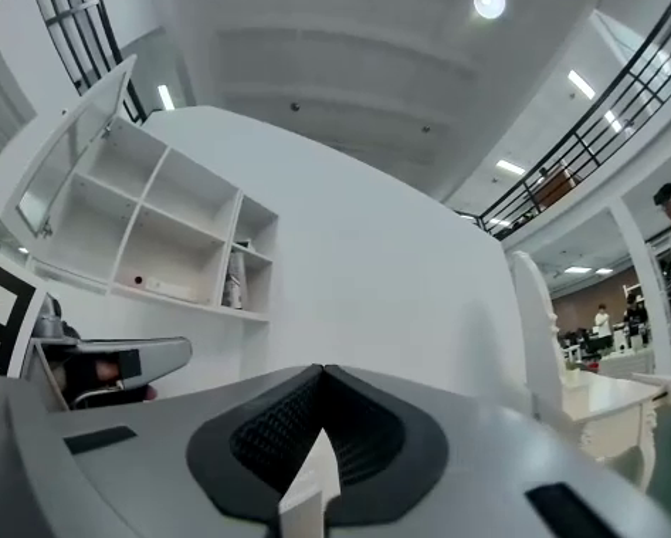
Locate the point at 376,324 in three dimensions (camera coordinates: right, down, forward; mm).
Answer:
(234, 315, 1198)

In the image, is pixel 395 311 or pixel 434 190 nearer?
pixel 395 311

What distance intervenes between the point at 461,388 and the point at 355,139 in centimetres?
520.6

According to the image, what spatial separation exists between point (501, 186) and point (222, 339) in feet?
23.020

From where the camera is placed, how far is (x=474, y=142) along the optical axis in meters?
4.314

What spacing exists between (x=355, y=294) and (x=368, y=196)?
0.817 meters

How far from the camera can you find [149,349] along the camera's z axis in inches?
5.11

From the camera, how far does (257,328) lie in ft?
3.474

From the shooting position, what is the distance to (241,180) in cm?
138.7

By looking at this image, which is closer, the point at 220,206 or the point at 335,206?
the point at 220,206

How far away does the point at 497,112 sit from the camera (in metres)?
3.496

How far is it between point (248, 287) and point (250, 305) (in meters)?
0.113

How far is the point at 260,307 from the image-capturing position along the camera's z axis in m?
1.061

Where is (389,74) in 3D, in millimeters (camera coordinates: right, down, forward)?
(1099, -3801, 3288)

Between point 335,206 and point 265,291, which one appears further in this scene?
point 335,206

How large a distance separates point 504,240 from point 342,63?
4.503m

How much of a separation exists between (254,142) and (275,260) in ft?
4.145

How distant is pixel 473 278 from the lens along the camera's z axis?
1.563 metres

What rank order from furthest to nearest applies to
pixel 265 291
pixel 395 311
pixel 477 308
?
pixel 477 308 → pixel 395 311 → pixel 265 291

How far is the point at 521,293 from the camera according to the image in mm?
1055

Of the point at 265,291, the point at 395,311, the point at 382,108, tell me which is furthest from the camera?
the point at 382,108

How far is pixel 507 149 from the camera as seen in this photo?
3923mm

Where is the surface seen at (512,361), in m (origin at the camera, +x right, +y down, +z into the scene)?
(1.428, 0.748, 1.394)
